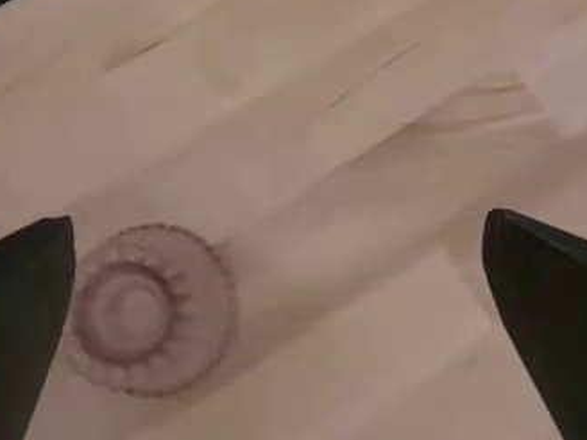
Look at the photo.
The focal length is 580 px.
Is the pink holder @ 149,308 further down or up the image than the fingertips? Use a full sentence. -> In the image, the pink holder @ 149,308 appears further down.
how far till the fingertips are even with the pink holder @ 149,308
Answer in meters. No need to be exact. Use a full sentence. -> Looking down the gripper's axis, the fingertips are behind the pink holder @ 149,308 by 0.03 m.
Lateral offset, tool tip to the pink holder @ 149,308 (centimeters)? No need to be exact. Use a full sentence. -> Lining my fingers up with the pink holder @ 149,308 takes a sideways move of 3 cm left.
